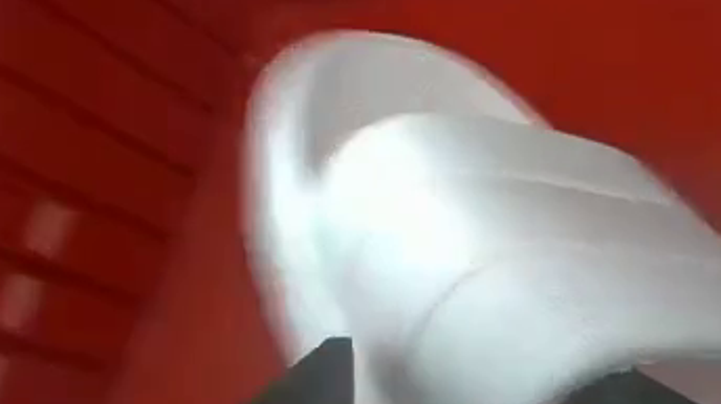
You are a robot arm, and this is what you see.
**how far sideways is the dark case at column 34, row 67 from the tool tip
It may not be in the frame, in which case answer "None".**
None

